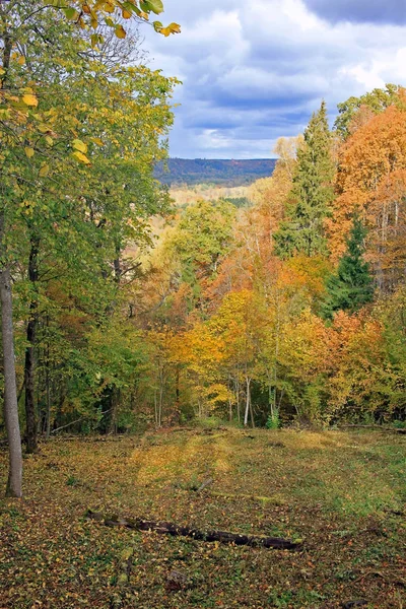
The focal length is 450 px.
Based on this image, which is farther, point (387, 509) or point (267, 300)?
point (267, 300)

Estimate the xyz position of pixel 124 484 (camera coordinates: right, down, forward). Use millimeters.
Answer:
(-1804, 4133, 10312)

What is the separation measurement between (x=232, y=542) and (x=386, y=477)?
5.32 meters

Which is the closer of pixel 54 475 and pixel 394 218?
pixel 54 475

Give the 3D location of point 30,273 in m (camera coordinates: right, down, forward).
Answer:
(-4.49, -0.81, 11.73)

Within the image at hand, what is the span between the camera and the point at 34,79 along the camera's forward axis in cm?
700

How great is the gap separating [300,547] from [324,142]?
3672 cm

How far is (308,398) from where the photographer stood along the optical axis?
22234mm

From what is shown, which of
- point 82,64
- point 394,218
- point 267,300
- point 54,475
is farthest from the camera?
point 394,218

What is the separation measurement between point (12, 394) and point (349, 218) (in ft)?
104

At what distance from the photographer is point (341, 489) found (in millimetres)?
9375

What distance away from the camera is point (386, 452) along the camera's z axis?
13062mm

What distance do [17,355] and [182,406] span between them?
19424 millimetres

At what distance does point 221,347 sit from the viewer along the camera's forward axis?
24.1m

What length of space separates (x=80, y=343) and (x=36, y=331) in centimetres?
223

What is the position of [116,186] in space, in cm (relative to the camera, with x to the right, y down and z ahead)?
(-171, -233, 888)

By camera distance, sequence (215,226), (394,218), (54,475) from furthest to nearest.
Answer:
(215,226)
(394,218)
(54,475)

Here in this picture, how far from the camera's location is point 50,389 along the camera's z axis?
2011 centimetres

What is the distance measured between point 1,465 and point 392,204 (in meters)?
30.0

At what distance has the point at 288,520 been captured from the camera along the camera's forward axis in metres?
7.62

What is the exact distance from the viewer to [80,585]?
17.2 ft

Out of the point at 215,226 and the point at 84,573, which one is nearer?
the point at 84,573

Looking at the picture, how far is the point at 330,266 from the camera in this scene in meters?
32.2
